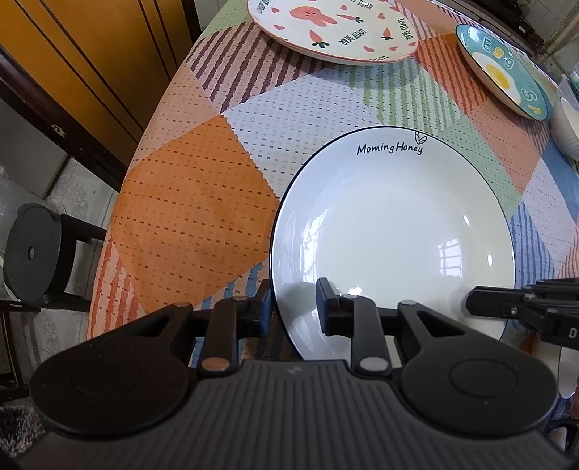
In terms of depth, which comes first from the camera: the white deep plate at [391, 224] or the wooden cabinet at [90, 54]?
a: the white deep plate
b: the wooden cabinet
a
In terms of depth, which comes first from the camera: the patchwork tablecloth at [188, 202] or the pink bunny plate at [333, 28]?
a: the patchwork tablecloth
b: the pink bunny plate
a
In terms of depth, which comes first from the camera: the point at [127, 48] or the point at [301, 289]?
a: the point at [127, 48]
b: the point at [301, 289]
b
